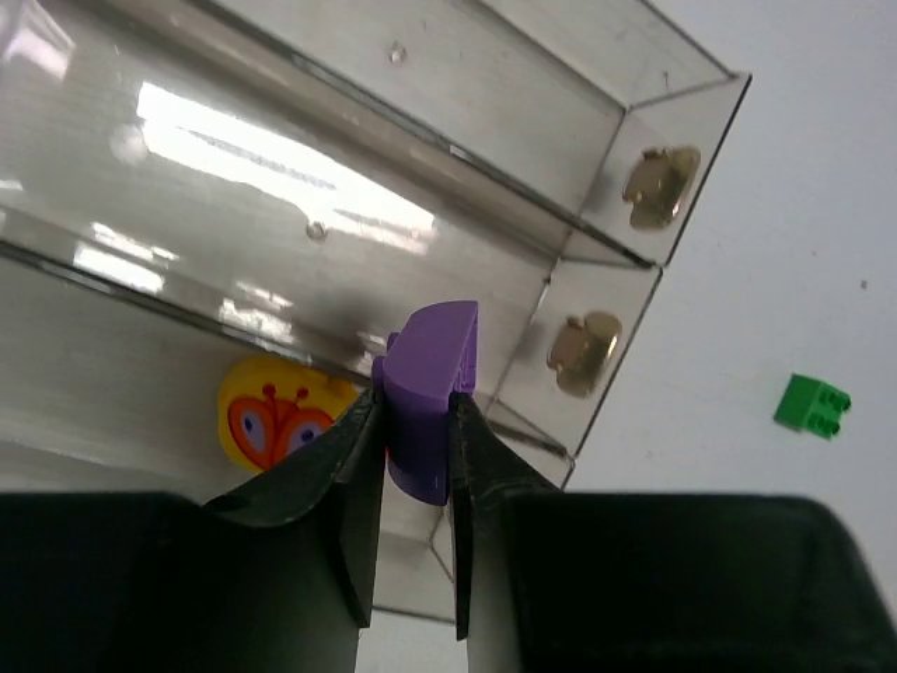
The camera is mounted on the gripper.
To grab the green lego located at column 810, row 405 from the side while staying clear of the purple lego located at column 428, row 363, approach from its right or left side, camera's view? Right.
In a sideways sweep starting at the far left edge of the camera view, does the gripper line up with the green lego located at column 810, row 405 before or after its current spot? After.
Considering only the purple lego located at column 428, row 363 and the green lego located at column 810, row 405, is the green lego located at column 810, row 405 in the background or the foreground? The background.
